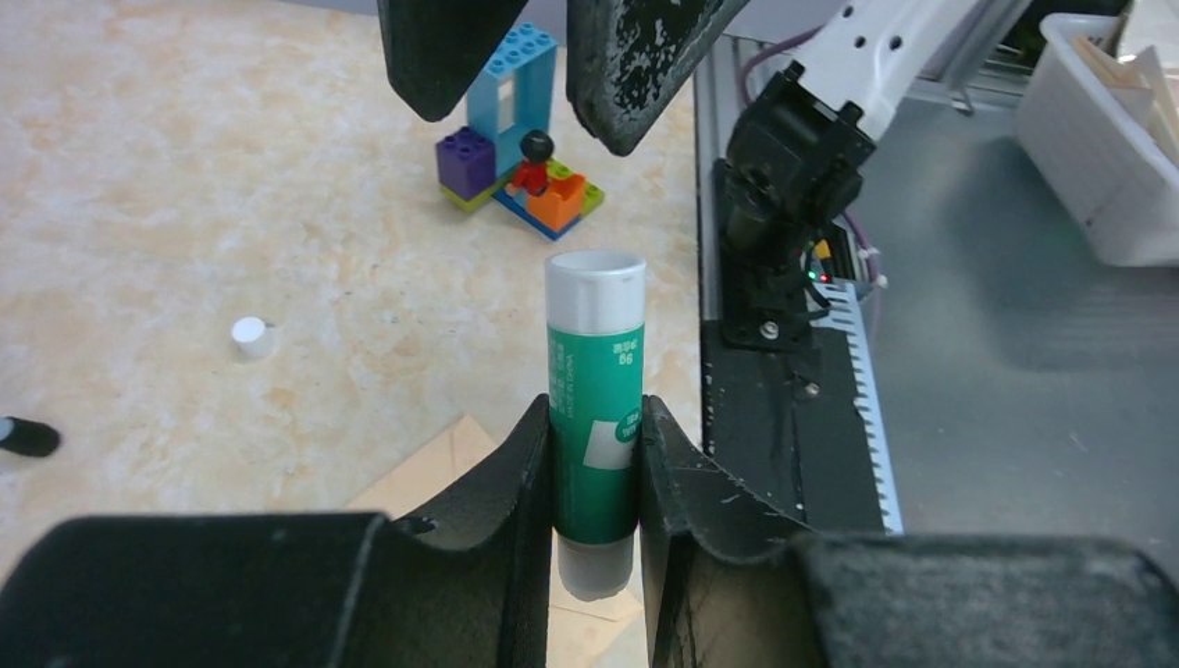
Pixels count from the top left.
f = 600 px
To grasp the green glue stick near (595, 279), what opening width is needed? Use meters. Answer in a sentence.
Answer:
A grasp on the green glue stick near (595, 279) requires a jaw opening of about 0.017m.
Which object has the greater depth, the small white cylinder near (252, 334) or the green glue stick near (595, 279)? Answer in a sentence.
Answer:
Of the pair the small white cylinder near (252, 334) and the green glue stick near (595, 279), the one farther out is the small white cylinder.
